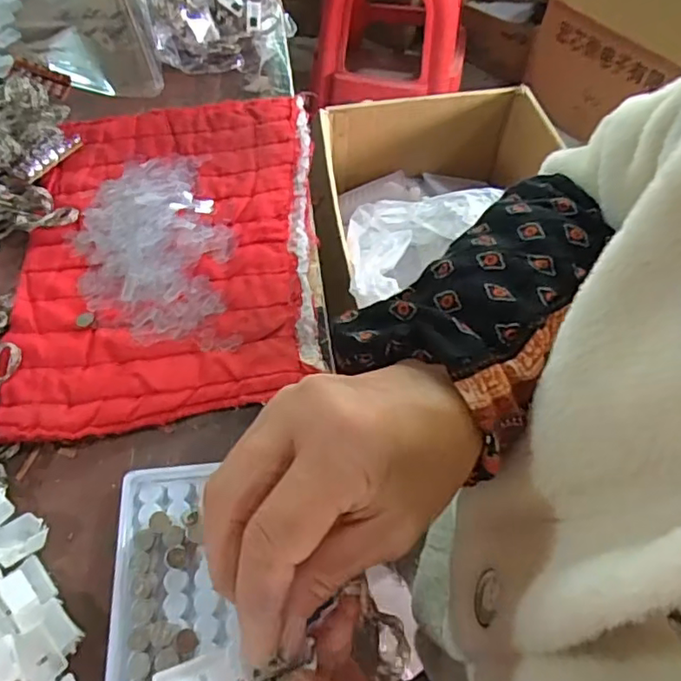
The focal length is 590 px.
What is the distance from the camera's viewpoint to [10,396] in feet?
1.201

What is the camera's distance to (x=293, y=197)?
46.4cm

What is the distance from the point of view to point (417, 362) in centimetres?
26.4

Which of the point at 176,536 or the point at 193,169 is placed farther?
the point at 193,169

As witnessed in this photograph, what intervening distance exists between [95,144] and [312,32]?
1513 millimetres

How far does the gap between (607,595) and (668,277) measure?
108 mm

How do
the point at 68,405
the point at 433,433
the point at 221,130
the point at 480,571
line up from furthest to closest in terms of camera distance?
the point at 221,130 → the point at 68,405 → the point at 480,571 → the point at 433,433

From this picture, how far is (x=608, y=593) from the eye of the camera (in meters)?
0.198

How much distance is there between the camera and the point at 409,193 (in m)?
0.900

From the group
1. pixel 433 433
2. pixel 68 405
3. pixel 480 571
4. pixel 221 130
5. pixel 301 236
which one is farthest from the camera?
pixel 221 130

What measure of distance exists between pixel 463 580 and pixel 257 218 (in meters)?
0.286

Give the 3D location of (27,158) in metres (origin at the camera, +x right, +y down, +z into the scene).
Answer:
(-0.258, -0.150, 0.452)

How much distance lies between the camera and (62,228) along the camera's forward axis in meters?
0.438

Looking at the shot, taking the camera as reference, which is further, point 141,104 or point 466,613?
point 141,104

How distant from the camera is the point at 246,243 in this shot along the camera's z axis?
43.4cm

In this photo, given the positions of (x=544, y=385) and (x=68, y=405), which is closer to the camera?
(x=544, y=385)

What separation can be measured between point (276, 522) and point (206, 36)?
1.650 feet

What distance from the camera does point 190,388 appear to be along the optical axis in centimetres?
37.3

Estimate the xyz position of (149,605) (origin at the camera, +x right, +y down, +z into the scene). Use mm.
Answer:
(-98, 134, 305)

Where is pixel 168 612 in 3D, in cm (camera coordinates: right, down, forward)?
(-8.8, 13.7, 30.6)

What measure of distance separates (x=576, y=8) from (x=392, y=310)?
4.498 feet

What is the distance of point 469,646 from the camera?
0.296m

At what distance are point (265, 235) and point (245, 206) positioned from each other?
1.36 inches
